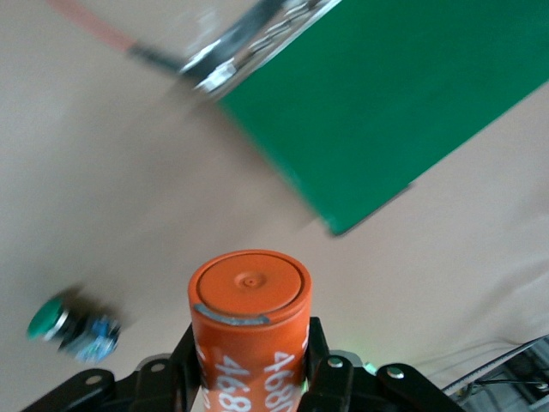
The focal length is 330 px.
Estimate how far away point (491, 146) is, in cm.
36.2
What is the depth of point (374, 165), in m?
0.258
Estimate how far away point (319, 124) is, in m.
0.234
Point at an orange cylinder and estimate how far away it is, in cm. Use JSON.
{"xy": [249, 295], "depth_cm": 11.3}
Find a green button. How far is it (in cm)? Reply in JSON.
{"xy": [46, 317], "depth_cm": 31.8}
